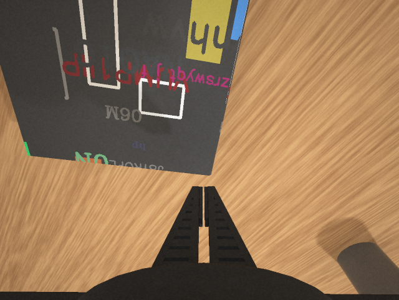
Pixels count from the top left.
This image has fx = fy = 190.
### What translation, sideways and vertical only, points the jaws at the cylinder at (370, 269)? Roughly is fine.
171 mm to the right, 128 mm down

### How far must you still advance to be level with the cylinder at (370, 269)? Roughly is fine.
27 mm

